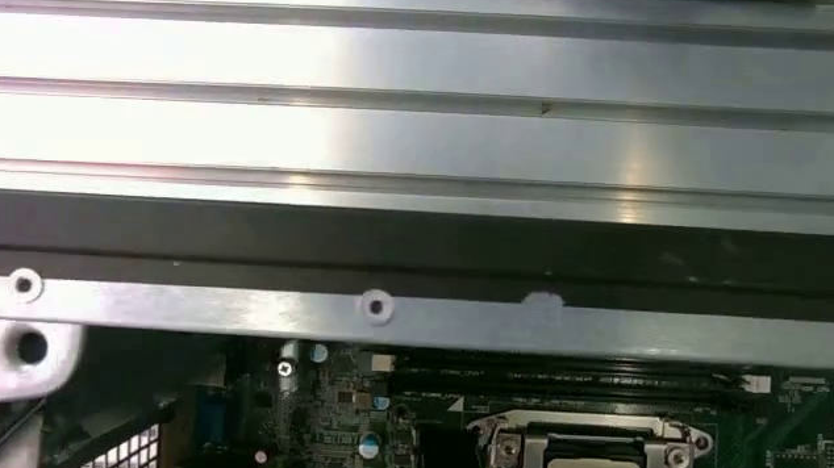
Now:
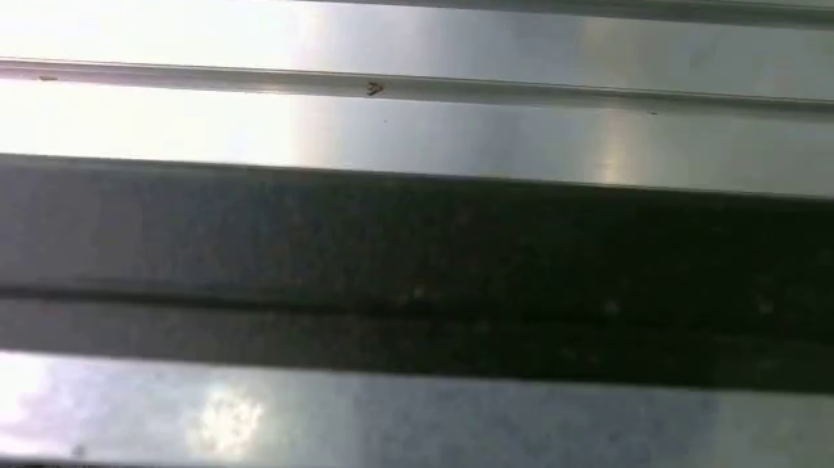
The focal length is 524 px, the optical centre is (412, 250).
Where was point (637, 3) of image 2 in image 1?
[773, 34]
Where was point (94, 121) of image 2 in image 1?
[312, 138]
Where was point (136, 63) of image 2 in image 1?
[346, 88]
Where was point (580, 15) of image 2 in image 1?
[724, 45]
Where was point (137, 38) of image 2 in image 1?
[347, 66]
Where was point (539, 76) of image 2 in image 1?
[689, 99]
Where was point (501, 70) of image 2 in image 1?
[657, 93]
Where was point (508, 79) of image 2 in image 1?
[662, 101]
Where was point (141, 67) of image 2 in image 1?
[350, 91]
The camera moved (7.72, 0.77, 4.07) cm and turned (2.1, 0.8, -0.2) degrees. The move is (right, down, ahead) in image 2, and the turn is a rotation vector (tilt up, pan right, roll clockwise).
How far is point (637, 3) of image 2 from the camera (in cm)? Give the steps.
Match in image 1: (773, 34)
Lens distortion: small
Without the rotation = (773, 34) rotated by (-2.1, -0.8, 0.2) degrees = (758, 59)
Parallax in x = 758 - 637 = 121 px
Pixels from centre = 758 - 412 = 346 px
Depth = (focal length * move right - pixels from centre * move ahead) / parallax = (524 * 7.72 - 346 * 4.07) / 121 = (4045.28 - 1408.22) / 121 = 2637.06 / 121 = 21.8 cm
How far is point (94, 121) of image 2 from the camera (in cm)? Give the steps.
Match in image 1: (312, 138)
Lens distortion: small
Without the rotation = (312, 138) rotated by (-2.1, -0.8, 0.2) degrees = (305, 157)
Parallax in x = 305 - 94 = 211 px
Pixels from centre = 305 - 412 = -107 px
Depth = (focal length * move right - pixels from centre * move ahead) / parallax = (524 * 7.72 - (-107) * 4.07) / 211 = (4045.28 - (-435.49)) / 211 = 4480.77 / 211 = 21.2 cm
